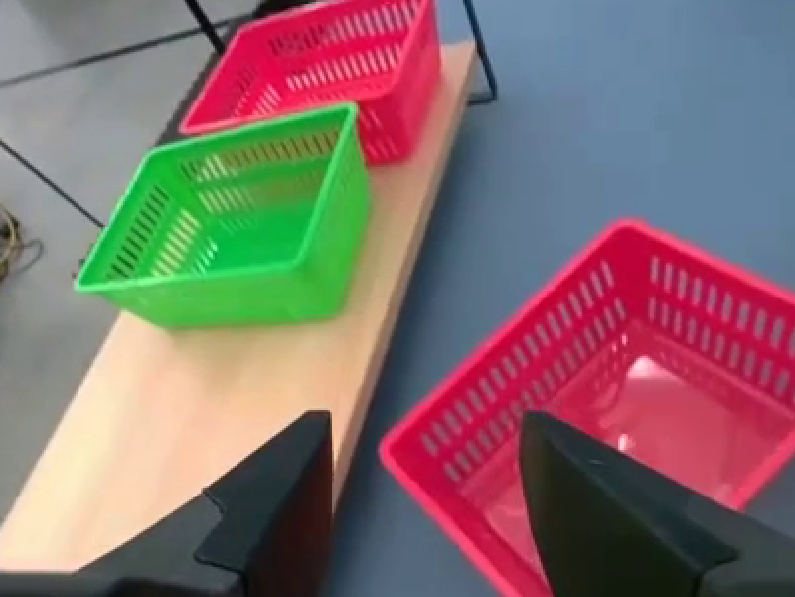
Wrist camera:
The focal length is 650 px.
the green basket at (225, 249)_width (centimetres) = 15.8
camera range to the red basket at (696, 367) (centimetres) = 29.3
